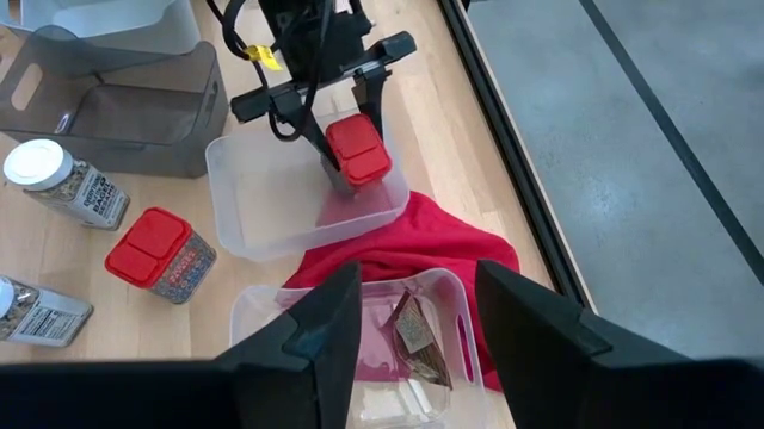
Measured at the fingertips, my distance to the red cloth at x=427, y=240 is 0.277 meters.
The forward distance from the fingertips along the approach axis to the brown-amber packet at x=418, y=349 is 0.169 meters.
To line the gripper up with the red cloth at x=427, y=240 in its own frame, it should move 0.037 meters to the right and 0.104 meters down.
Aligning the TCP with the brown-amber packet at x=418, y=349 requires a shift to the right.
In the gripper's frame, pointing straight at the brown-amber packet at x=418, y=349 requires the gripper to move down.
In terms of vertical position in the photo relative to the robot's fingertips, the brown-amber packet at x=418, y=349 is further down.
